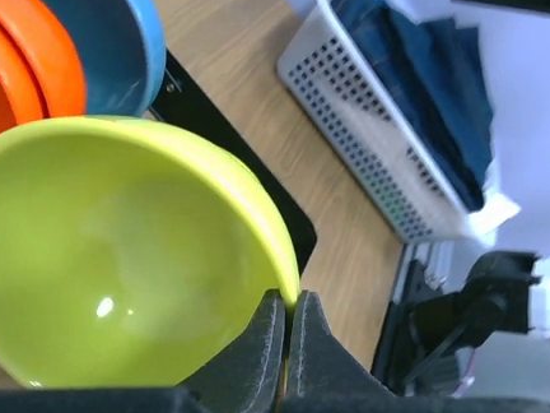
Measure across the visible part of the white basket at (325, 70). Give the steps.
True span: about 31.2 cm
Edges: (317, 3), (486, 242)
Span in pixels = sqrt((486 - 317)^2 + (242 - 3)^2) = 293 px
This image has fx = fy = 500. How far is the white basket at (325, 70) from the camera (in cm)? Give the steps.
Depth = focal length * true span / span in pixels = 500 * 31.2 / 293 = 53.2 cm
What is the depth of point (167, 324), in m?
0.186
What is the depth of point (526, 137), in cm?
72.2
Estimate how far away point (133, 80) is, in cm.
29.7
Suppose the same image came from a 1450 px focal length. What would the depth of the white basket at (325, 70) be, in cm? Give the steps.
Depth = focal length * true span / span in pixels = 1450 * 31.2 / 293 = 154.4 cm
